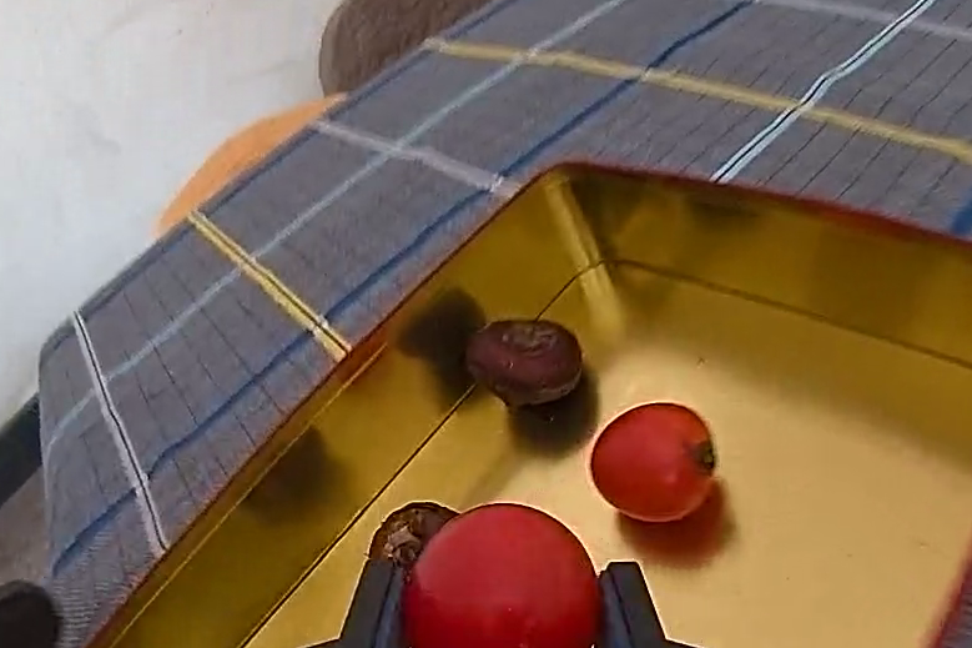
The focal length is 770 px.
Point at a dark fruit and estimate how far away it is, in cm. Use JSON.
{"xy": [519, 358], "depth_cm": 23.3}
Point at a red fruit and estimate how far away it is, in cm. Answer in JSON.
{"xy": [499, 589], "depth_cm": 10.3}
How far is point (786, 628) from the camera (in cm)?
17.1
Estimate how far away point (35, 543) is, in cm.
139.9
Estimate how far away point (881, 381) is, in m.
0.203
